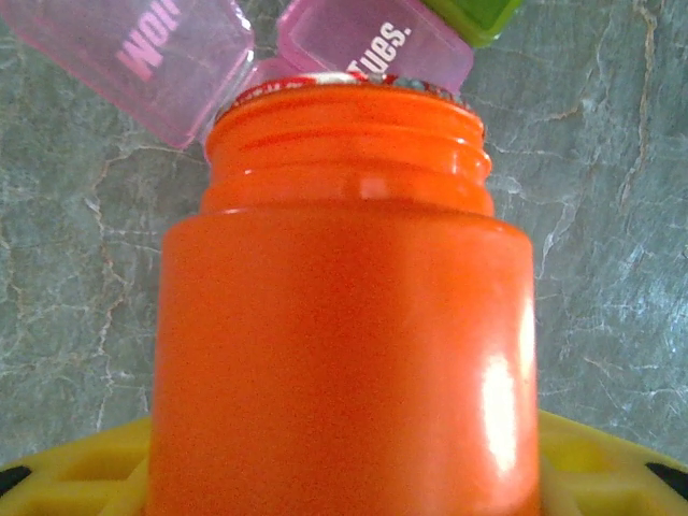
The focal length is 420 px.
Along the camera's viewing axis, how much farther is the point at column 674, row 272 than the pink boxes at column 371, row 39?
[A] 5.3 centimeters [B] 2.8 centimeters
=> A
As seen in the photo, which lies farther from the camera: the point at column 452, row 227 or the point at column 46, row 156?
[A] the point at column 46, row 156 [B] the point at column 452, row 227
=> A
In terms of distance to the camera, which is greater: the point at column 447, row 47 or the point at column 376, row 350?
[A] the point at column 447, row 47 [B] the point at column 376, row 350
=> A
